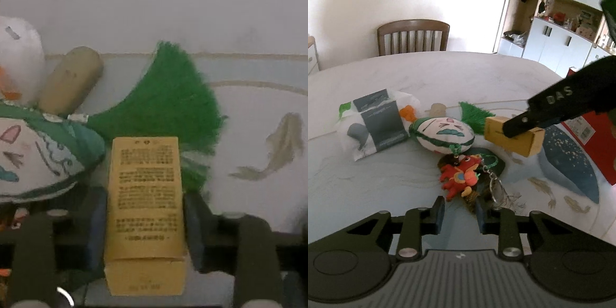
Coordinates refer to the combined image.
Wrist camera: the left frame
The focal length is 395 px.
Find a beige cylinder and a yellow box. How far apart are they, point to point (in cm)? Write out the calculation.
Beige cylinder: pixel (72, 79), depth ≈ 24.5 cm
Yellow box: pixel (145, 195), depth ≈ 13.8 cm
Gap in the image plane ≈ 6.7 cm
Depth gap = 24.5 - 13.8 = 10.7 cm
Distance = sqrt(gap in the image plane^2 + depth gap^2) = sqrt(6.7^2 + 10.7^2) = 12.6 cm
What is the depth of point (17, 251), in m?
0.075
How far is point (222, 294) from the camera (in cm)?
17.6
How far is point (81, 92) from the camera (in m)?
0.246
